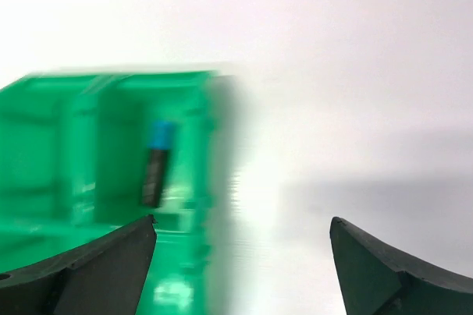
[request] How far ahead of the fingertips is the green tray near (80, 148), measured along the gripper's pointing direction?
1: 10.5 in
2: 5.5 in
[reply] 2
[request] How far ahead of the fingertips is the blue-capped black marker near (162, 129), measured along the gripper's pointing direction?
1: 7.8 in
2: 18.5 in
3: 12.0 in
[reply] 1
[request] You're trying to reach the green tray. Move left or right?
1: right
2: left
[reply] 2
